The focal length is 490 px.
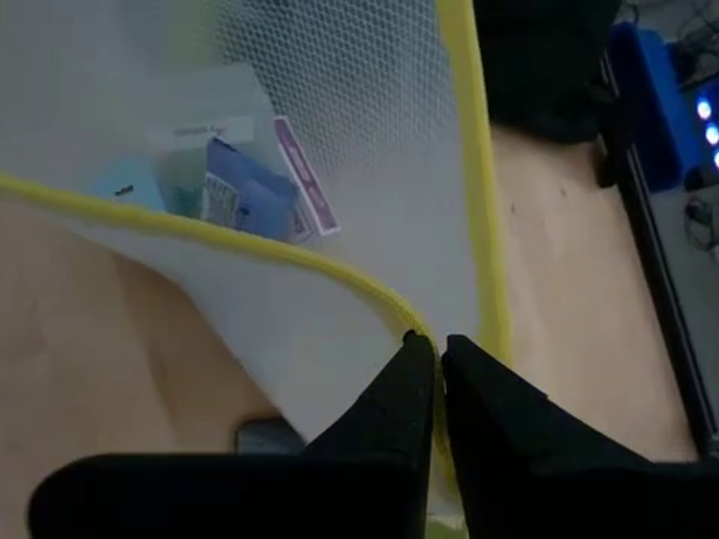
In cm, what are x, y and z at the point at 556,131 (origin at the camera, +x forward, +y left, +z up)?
(43.8, -18.2, 12.8)

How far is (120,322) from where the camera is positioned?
27.7 centimetres

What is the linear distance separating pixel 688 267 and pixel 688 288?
103mm

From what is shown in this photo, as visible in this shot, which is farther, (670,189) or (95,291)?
(670,189)

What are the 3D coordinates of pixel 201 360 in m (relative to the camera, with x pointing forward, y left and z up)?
(0.293, 0.093, -0.054)

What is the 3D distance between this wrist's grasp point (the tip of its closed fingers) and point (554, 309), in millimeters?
363

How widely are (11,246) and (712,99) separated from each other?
2.701 meters

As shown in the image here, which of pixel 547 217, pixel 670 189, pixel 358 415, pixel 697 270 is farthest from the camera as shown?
pixel 697 270

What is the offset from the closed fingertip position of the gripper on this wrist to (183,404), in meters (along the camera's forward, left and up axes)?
(0.177, 0.118, -0.059)

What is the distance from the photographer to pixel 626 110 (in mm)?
452

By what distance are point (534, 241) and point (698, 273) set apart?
2.324 metres

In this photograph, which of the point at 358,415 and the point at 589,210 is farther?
the point at 589,210

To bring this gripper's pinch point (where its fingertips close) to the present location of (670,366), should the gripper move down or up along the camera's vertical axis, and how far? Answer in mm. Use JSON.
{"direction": "down", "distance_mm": 85}

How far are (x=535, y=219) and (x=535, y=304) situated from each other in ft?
0.259

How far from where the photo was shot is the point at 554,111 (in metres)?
0.436

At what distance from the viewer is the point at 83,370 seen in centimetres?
26.6

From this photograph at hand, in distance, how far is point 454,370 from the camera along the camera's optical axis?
87 mm

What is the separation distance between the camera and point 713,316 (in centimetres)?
223.9

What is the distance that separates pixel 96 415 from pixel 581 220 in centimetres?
43.0

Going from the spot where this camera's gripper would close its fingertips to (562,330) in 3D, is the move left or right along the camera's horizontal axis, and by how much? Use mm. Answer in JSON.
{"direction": "right", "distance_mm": 168}

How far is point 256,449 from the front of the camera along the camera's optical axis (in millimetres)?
293

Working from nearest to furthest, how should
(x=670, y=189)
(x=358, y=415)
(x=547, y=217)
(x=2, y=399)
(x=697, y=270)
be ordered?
(x=358, y=415) < (x=2, y=399) < (x=547, y=217) < (x=670, y=189) < (x=697, y=270)

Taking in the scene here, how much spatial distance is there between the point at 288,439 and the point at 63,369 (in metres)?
0.129

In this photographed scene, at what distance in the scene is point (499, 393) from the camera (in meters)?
0.075

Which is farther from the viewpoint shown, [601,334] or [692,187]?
[692,187]

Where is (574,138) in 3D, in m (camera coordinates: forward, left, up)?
(0.447, -0.203, 0.124)

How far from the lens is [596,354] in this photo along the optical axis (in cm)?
45.0
